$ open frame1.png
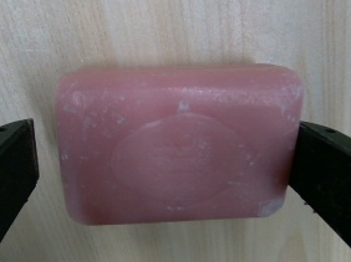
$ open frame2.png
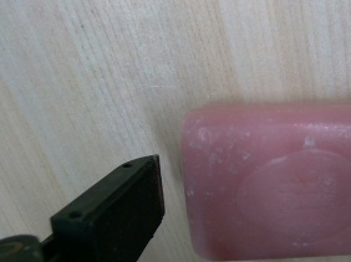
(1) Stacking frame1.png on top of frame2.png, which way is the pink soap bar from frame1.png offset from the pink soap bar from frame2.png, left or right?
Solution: left
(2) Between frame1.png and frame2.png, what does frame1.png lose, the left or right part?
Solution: left
